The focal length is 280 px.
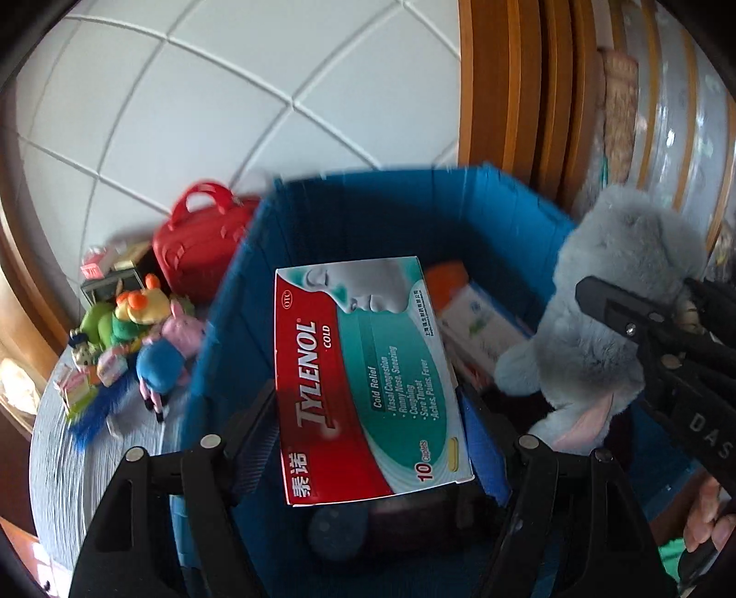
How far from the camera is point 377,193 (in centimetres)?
45.3

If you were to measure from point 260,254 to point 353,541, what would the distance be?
30.0 centimetres

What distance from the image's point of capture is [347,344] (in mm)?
119

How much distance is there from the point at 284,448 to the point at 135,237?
0.865 m

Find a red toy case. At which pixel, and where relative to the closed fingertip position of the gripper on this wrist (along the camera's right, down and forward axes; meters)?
(198, 244), offset (-0.381, -0.184, 0.413)

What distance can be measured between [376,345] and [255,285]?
6.86 inches

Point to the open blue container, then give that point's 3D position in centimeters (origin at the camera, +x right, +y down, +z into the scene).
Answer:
(368,198), at (0.3, -19.2, 45.8)

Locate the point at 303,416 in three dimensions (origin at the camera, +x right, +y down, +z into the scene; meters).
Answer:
(-0.024, 0.041, 0.101)

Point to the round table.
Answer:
(60, 456)

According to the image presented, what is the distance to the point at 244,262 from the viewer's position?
0.238 m

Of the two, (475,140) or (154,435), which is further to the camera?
(475,140)

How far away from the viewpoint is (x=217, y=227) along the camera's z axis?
0.542m

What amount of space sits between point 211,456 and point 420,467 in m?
0.073

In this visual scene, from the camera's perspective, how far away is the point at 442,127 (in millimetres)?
606

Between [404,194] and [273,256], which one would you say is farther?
[404,194]

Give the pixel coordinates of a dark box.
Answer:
[111, 281]

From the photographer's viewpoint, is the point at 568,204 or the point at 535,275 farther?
the point at 568,204

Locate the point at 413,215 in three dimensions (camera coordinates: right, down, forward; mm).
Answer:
(84, -172, 487)

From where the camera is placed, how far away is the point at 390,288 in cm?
13.6

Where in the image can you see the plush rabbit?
(590, 257)

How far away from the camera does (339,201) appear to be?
0.458m

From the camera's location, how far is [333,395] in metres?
0.107
